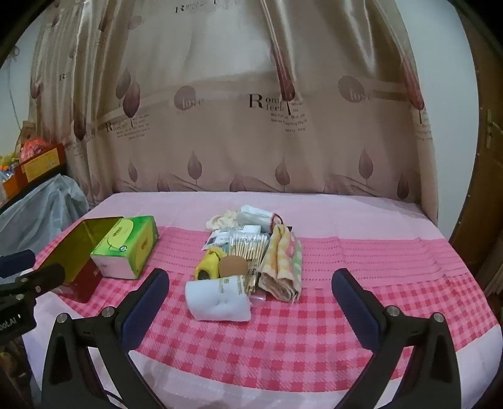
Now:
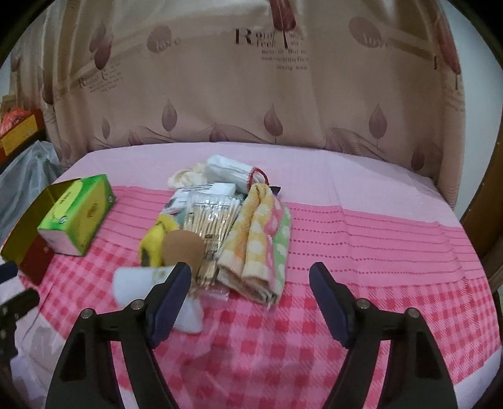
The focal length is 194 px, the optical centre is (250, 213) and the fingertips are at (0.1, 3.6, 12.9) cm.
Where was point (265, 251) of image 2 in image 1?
[288, 265]
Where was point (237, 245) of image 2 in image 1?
[271, 262]
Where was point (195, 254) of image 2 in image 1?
[243, 270]
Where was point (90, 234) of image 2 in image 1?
[142, 262]
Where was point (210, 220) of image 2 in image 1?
[248, 249]
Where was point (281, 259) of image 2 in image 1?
[298, 272]
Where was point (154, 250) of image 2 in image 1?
[213, 269]
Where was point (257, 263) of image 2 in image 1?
[285, 271]
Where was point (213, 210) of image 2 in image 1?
[250, 242]
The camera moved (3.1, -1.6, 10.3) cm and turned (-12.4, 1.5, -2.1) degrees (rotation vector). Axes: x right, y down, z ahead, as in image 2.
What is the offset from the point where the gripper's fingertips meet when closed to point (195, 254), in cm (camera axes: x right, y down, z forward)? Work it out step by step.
Same point in image 1: (243, 270)
Lens distortion: small
Corrected for the turn = (243, 270) rotated by (12.4, -1.5, 2.1) degrees = (237, 226)
Parallax in x = 237 − 195 = 42 px
Pixels from centre = 237 − 250 = -13 px
Depth = (focal length × move right − pixels from centre × move ahead) ÷ parallax = (194 × 3.1 − (-13) × 10.3) ÷ 42 = (601.4 − (-133.9)) ÷ 42 = 735.3 ÷ 42 = 17.5 cm
Right of the camera ≈ -5.2 cm
Down from the camera ≈ 3.8 cm
From the fingertips = (right, down, depth) − fingertips = (-5.2, 3.8, 17.5) − (0.1, 3.6, 12.9) = (-5.3, 0.2, 4.6) cm
Between the fingers? no
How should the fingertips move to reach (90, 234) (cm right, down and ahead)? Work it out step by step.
Same point in image 1: (142, 262)
Lens distortion: too large to triangulate
Depth by eye ≈ 21.6 cm
Right of the camera ≈ -24.2 cm
Down from the camera ≈ 3.2 cm
From the fingertips = (right, down, depth) − fingertips = (-24.2, 3.2, 21.6) − (0.1, 3.6, 12.9) = (-24.3, -0.4, 8.7) cm
Between the fingers? no
